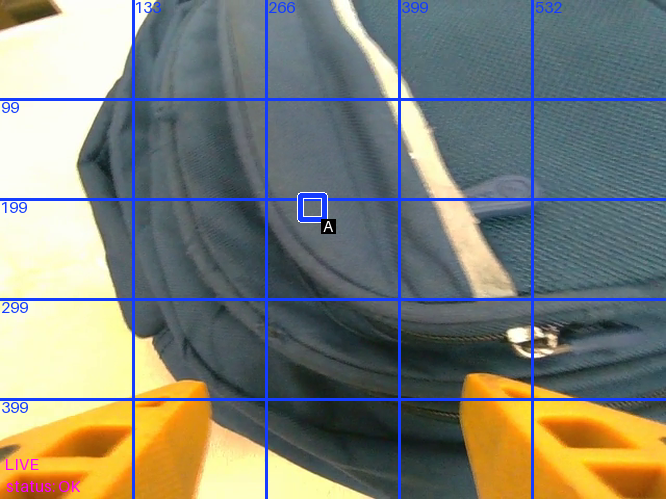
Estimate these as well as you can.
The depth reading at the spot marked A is 11 cm.
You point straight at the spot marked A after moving 1 cm to the left and 3 cm up.
